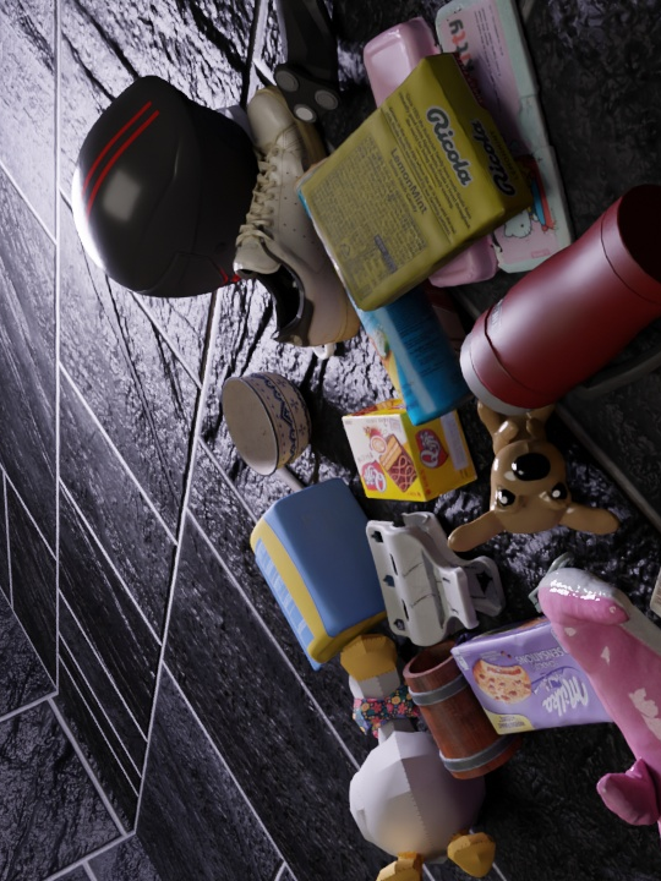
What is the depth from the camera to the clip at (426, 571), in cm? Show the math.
Edges: (414, 512), (445, 640)
Actual span across the view ≈ 12.7 cm
Apparent span = √((445 − 414)² + (640 − 512)²) = 132 px
Focal length ≈ 1120 px
Depth = focal length × actual span / apparent span = 1120 × 12.7 / 132 = 107.8 cm
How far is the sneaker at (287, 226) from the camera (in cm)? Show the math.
Edges: (262, 87), (317, 348)
Actual span across the view ≈ 24.6 cm
Apparent span = √((317 − 262)² + (348 − 87)²) = 267 px
Depth = focal length × actual span / apparent span = 1120 × 24.6 / 267 = 103.2 cm
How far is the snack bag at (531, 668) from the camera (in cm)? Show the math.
Edges: (452, 648), (611, 721)
Actual span across the view ≈ 15.0 cm
Apparent span = √((611 − 452)² + (721 − 648)²) = 175 px
Depth = focal length × actual span / apparent span = 1120 × 15.0 / 175 = 96.0 cm
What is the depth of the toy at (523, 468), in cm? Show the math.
Edges: (451, 531), (617, 530)
Actual span across the view ≈ 12.9 cm
Apparent span = √((617 − 451)² + (531 − 530)²) = 166 px
Depth = focal length × actual span / apparent span = 1120 × 12.9 / 166 = 87.0 cm
